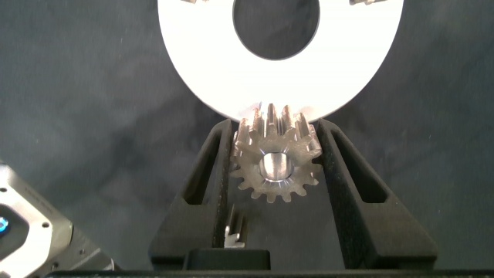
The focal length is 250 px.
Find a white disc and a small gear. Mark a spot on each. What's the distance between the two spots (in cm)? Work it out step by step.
White disc: at (312, 81), depth ~ 15.5 cm
Small gear: at (276, 147), depth ~ 10.3 cm
Difference in the image plane ~ 4.8 cm
Depth difference = 15.5 - 10.3 = 5.2 cm
Distance = sqrt(difference in the image plane**2 + depth difference**2) = sqrt(4.8**2 + 5.2**2) = 7.1 cm
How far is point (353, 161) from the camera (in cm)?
9.3
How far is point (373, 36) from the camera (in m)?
0.14
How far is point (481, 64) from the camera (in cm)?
14.9
